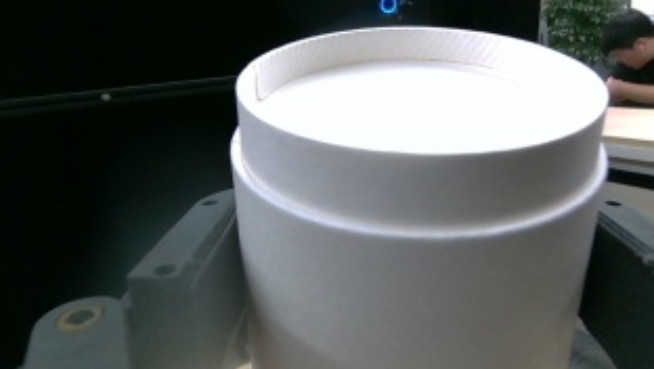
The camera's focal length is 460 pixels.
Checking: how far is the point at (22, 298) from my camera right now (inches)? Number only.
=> 49.0
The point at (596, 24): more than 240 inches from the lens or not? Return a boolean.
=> False
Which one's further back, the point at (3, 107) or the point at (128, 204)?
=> point at (128, 204)
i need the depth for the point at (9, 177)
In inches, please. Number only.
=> 45.8
